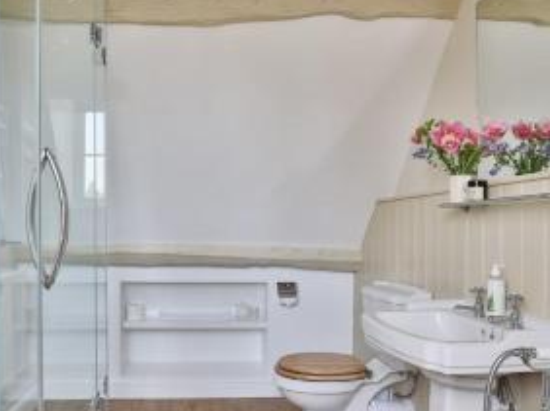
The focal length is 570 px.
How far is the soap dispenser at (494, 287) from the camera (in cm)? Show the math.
Endpoints: (497, 263), (494, 318)
Physical size ≈ 18.2 cm
Size in pixels = √((497 - 494)² + (318 - 263)²) = 55 px
Depth = focal length · physical size / size in pixels = 570 · 18.2 / 55 = 188.6 cm
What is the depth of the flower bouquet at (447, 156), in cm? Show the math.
Endpoints: (450, 120), (450, 201)
Physical size ≈ 30.3 cm
Size in pixels = 201 - 120 = 81 px
Depth = focal length · physical size / size in pixels = 570 · 30.3 / 81 = 213.2 cm
